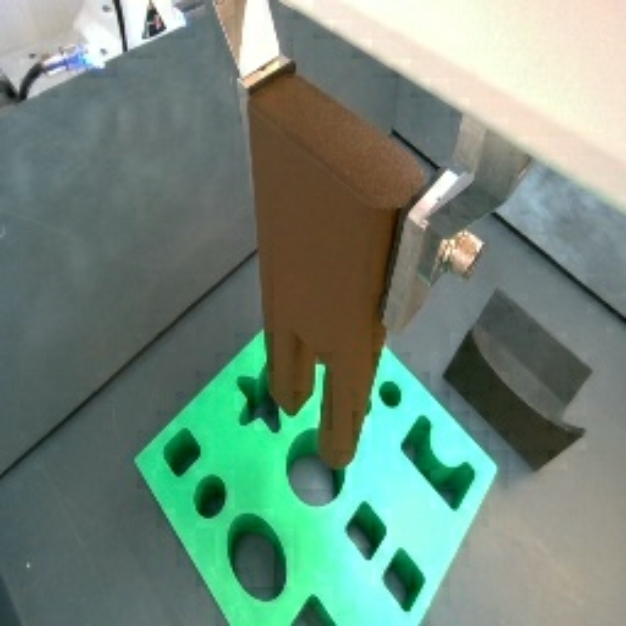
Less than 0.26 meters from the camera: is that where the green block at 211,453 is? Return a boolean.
false
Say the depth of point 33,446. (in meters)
0.376 meters
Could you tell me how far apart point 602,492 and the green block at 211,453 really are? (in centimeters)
40.7 centimeters
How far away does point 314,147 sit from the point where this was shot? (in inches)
4.9 inches
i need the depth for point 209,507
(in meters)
0.359 meters
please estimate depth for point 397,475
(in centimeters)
34.4 centimeters
